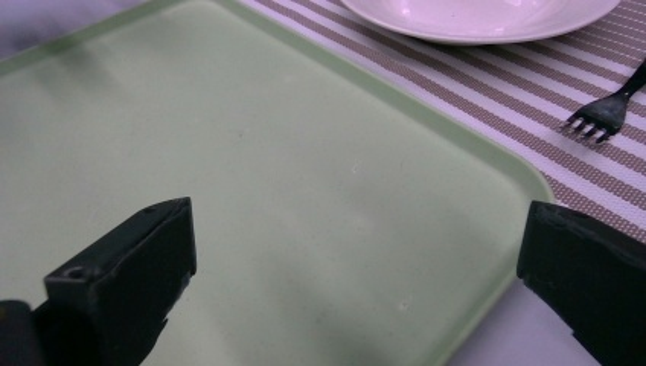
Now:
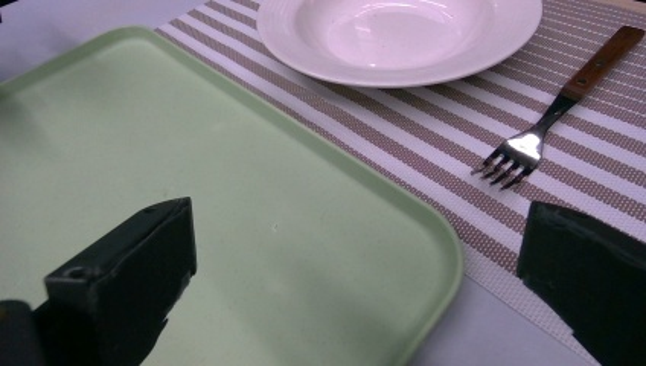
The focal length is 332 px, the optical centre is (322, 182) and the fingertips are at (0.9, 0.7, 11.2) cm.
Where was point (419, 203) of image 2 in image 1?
[506, 152]
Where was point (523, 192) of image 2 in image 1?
[606, 153]
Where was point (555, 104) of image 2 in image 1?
[635, 77]
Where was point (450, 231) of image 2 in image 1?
[541, 180]
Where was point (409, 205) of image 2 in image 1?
[492, 155]
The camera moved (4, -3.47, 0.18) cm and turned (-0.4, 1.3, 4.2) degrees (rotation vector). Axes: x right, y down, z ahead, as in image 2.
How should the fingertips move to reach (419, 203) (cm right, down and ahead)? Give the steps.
Match in image 1: (506, 152)
Lens distortion: small
Without the rotation = (506, 152) rotated by (0.4, -1.3, -4.2) degrees = (494, 137)
Disparity in x = 494 - 419 = 75 px
Pixels from centre = 494 - 322 = 172 px
Depth = (focal length * move right - pixels from centre * move ahead) / disparity = (332 * 4 - 172 * 0.18) / 75 = (1328 - 30.96) / 75 = 1297.04 / 75 = 17.3 cm
Right of the camera = (x - centre x) * depth / focal length = (419 - 322) * 17.3 / 332 = 5.1 cm
Down from the camera = (y - centre y) * depth / focal length = (203 - 182) * 17.3 / 332 = 1.1 cm
Offset = (right, down, depth) - fingertips = (5.1, 1.1, 17.3) - (0.9, 0.7, 11.2) = (4.2, 0.4, 6.1) cm
Between the fingers? no
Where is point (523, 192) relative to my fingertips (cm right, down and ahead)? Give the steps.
Match in image 1: (606, 153)
Lens distortion: small
Without the rotation = (606, 153) rotated by (0.4, -1.3, -4.2) degrees = (591, 131)
Disparity in x = 591 - 523 = 68 px
Pixels from centre = 591 - 322 = 269 px
Depth = (focal length * move right - pixels from centre * move ahead) / disparity = (332 * 4 - 269 * 0.18) / 68 = (1328 - 48.42) / 68 = 1279.58 / 68 = 18.8 cm
Right of the camera = (x - centre x) * depth / focal length = (523 - 322) * 18.8 / 332 = 11.4 cm
Down from the camera = (y - centre y) * depth / focal length = (192 - 182) * 18.8 / 332 = 0.6 cm
Offset = (right, down, depth) - fingertips = (11.4, 0.6, 18.8) - (0.9, 0.7, 11.2) = (10.5, -0.1, 7.6) cm
Between the fingers? no
